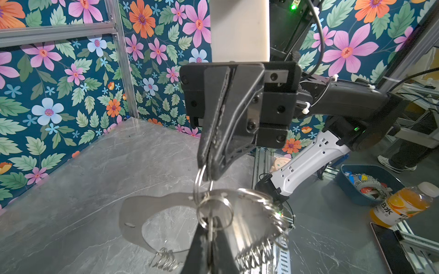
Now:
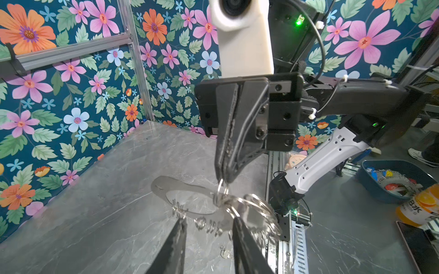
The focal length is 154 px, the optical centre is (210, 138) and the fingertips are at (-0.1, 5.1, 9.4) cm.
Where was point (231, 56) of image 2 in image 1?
[225, 37]
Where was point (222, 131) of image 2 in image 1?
[208, 119]
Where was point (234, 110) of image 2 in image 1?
[225, 95]
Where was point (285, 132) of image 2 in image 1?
[278, 127]
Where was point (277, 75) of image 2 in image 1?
[273, 62]
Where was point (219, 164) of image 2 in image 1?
[203, 156]
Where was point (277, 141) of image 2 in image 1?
[268, 137]
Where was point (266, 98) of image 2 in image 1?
[261, 86]
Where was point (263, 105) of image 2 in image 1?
[257, 94]
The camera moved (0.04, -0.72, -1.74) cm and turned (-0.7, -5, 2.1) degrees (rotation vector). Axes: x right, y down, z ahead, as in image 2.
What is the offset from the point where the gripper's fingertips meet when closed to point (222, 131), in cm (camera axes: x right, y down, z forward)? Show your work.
Match in image 1: (208, 119)
Lens distortion: small
Without the rotation = (208, 119) rotated by (0.7, 5, -2.1) degrees = (221, 117)
Parallax in y = 117 − 131 = -14 px
Pixels from centre = 117 − 138 = -21 px
Depth = (focal length × move down − pixels from centre × move ahead) ÷ parallax = (154 × (-0.72) − (-21) × (-1.74)) ÷ (-14) = (-110.88 − 36.54) ÷ (-14) = -147.42 ÷ (-14) = 10.5 cm
Right of the camera = (x − centre x) × depth ÷ focal length = (222 − 210) × 10.5 ÷ 154 = 0.8 cm
Down from the camera = (y − centre y) × depth ÷ focal length = (131 − 138) × 10.5 ÷ 154 = -0.5 cm
Offset = (right, down, depth) − fingertips = (0.8, -0.5, 10.5) − (-0.1, 5.1, 9.4) = (0.9, -5.6, 1.1) cm
Between the fingers? no
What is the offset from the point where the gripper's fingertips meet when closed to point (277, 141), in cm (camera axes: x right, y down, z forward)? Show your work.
Match in image 1: (268, 137)
Lens distortion: small
Without the rotation = (268, 137) rotated by (0.7, 5, -2.1) degrees = (284, 133)
Parallax in y = 133 − 141 = -8 px, too small to triangulate
Depth by eye ≈ 15.5 cm
Right of the camera = (x − centre x) × depth ÷ focal length = (277 − 210) × 15.5 ÷ 154 = 6.7 cm
Down from the camera = (y − centre y) × depth ÷ focal length = (141 − 138) × 15.5 ÷ 154 = 0.3 cm
Offset = (right, down, depth) − fingertips = (6.7, 0.3, 15.5) − (-0.1, 5.1, 9.4) = (6.8, -4.8, 6.1) cm
Between the fingers? no
